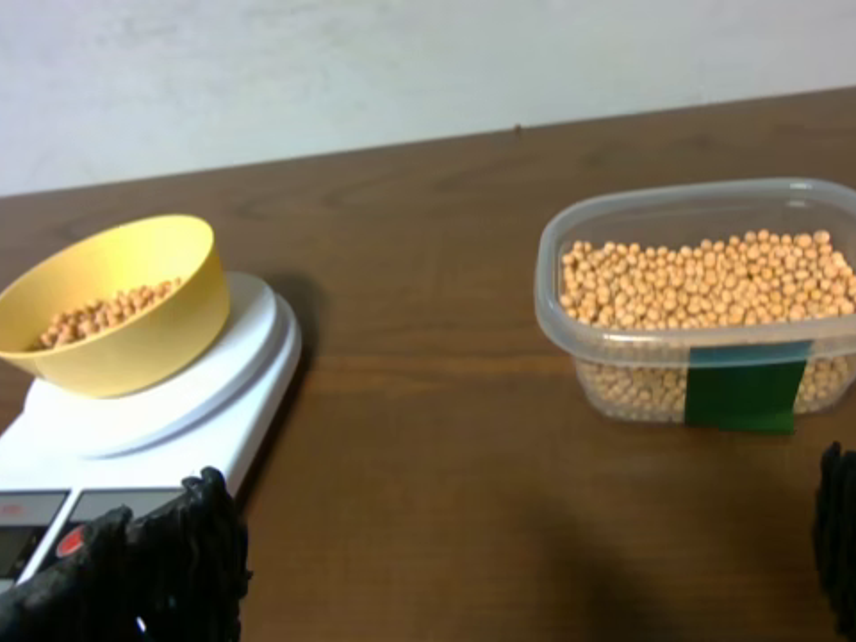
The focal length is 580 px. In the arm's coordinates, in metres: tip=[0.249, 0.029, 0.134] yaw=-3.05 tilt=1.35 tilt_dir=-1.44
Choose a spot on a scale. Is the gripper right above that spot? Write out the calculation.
Scale: at (93, 455)
Going straight down, the gripper lands: below the image
Offset right in the image ≈ -0.234 m
Offset up in the image ≈ 0.131 m
Image right, in the arm's axes = (cos(yaw), sin(yaw)) = (cos(-3.05), sin(-3.05)) = (-0.996, -0.091)
Image up, in the arm's axes = (-sin(yaw), cos(yaw)) = (0.091, -0.996)
Move = offset right · image right + offset up · image up = -0.234 · (-0.996, -0.091) + 0.131 · (0.091, -0.996) = (0.245, -0.109) m
Target = tip + move = (0.249, 0.029) + (0.245, -0.109) = (0.494, -0.080) m
Length of the move = √(0.245² + (-0.109)²) = 0.268 m
Lined up (within 0.02 m)? 0.268 ≥ 0.02, so no
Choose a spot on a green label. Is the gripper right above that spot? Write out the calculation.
Green label: at (739, 395)
Going straight down, the gripper lands: below the image
Offset right in the image ≈ 0.081 m
Offset up in the image ≈ 0.124 m
Image right, in the arm's axes = (cos(yaw), sin(yaw)) = (cos(-3.05), sin(-3.05)) = (-0.996, -0.091)
Image up, in the arm's axes = (-sin(yaw), cos(yaw)) = (0.091, -0.996)
Move = offset right · image right + offset up · image up = 0.081 · (-0.996, -0.091) + 0.124 · (0.091, -0.996) = (-0.069, -0.131) m
Target = tip + move = (0.249, 0.029) + (-0.069, -0.131) = (0.180, -0.102) m
Length of the move = √((-0.069)² + (-0.131)²) = 0.148 m
Lined up (within 0.02 m)? 0.148 ≥ 0.02, so no
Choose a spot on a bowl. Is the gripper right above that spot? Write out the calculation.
Bowl: at (159, 248)
Going straight down, the gripper lands: below the image
Offset right in the image ≈ -0.229 m
Offset up in the image ≈ 0.246 m
Image right, in the arm's axes = (cos(yaw), sin(yaw)) = (cos(-3.05), sin(-3.05)) = (-0.996, -0.091)
Image up, in the arm's axes = (-sin(yaw), cos(yaw)) = (0.091, -0.996)
Move = offset right · image right + offset up · image up = -0.229 · (-0.996, -0.091) + 0.246 · (0.091, -0.996) = (0.250, -0.224) m
Target = tip + move = (0.249, 0.029) + (0.250, -0.224) = (0.499, -0.195) m
Length of the move = √(0.250² + (-0.224)²) = 0.336 m
Lined up (within 0.02 m)? 0.336 ≥ 0.02, so no
